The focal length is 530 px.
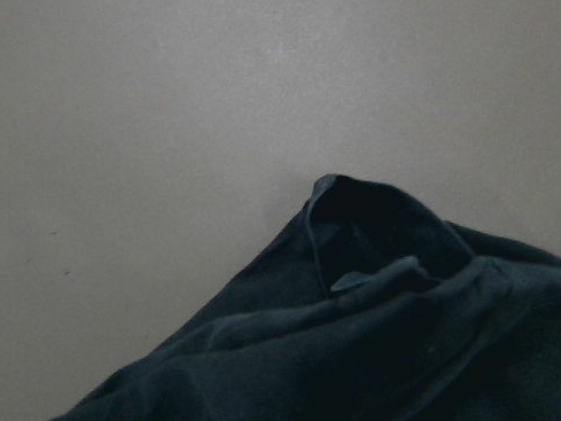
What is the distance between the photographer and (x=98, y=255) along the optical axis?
0.817 ft

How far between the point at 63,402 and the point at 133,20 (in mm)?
193

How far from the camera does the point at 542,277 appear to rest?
20.8cm

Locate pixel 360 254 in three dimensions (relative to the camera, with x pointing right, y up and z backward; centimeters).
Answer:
(3.4, -1.9, -22.6)

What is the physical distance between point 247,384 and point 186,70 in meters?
0.159

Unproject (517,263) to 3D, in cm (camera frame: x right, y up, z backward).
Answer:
(9.5, -2.1, -21.8)

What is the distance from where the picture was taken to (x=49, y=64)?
277 millimetres

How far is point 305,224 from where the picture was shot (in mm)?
229

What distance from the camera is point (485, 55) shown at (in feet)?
0.834

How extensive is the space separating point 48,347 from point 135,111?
12.1cm

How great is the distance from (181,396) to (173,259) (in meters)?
0.070

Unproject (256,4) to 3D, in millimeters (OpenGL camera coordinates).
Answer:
(-12, 105, -273)

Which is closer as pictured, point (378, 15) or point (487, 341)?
point (487, 341)

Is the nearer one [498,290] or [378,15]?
[498,290]

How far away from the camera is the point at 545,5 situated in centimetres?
25.7

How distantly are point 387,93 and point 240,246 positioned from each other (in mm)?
100

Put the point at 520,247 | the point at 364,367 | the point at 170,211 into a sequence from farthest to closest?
the point at 170,211
the point at 520,247
the point at 364,367

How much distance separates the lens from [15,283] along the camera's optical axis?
25.0cm

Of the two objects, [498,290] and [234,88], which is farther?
[234,88]

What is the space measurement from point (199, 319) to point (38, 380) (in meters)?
0.082

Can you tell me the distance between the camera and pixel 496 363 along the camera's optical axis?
0.675 ft

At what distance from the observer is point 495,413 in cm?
20.3

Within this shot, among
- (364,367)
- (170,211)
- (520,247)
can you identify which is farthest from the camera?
(170,211)
